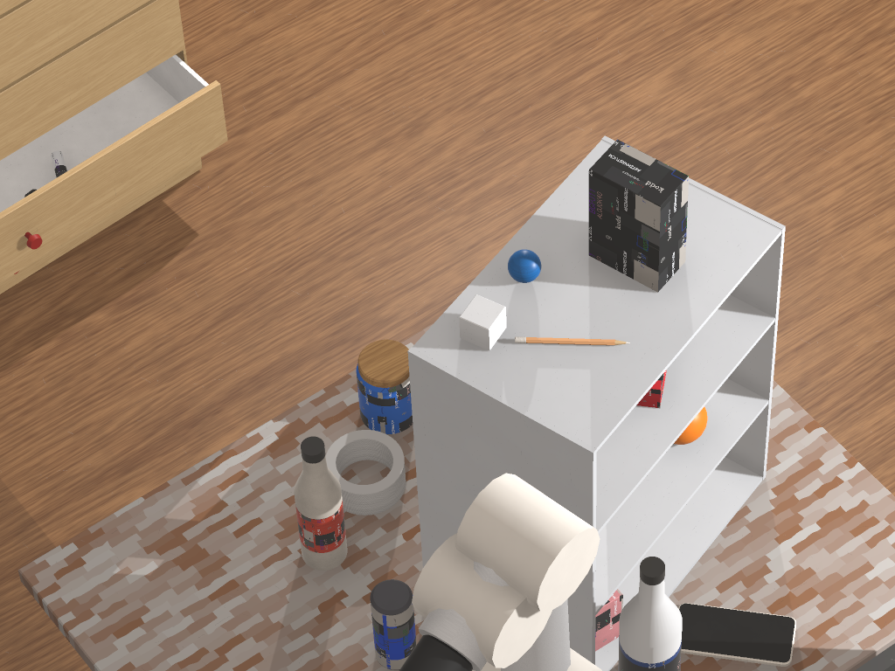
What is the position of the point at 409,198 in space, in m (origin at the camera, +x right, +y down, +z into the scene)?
(-0.069, -0.246, 5.600)

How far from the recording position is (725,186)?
559.3cm

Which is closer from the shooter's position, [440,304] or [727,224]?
[727,224]

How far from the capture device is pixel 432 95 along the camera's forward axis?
575.7 cm

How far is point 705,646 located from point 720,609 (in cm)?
5.9

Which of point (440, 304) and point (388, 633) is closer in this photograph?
point (388, 633)

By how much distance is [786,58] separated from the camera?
578.5 cm

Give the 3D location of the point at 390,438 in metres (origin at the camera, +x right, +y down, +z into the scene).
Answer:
(-0.076, 0.136, 4.112)

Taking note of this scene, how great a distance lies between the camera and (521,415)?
3554 millimetres

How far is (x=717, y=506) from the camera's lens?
13.371 feet

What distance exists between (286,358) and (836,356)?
948 millimetres

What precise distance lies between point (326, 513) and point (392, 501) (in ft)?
0.557

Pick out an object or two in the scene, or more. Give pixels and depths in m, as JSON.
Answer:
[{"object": "bottle", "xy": [650, 625], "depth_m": 3.715}, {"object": "pencil", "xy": [568, 341], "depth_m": 3.607}]

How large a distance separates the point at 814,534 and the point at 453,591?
75.2 centimetres

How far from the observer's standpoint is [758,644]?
393.8 cm

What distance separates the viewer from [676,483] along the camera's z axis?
12.778ft

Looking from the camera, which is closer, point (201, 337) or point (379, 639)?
point (379, 639)

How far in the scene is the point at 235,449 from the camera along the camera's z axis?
13.676 feet
